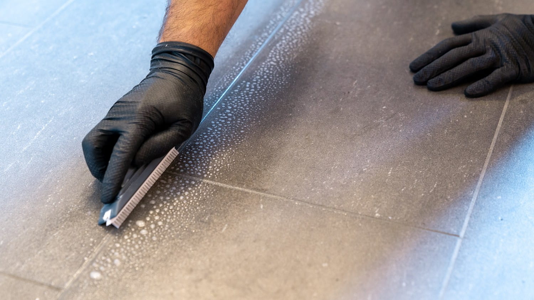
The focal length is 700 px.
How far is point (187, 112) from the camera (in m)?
0.82
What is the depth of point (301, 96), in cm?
94.4
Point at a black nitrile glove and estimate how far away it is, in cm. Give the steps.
Position in the image: (150, 115)
Edge pixels: (98, 177), (203, 51)
Apparent size = √((203 - 98)² + (177 - 51)²) = 164 px
Real size ≈ 19.0 cm
Depth = focal length · real size / apparent size = 700 · 19.0 / 164 = 81.1 cm
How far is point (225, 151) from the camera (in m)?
0.86
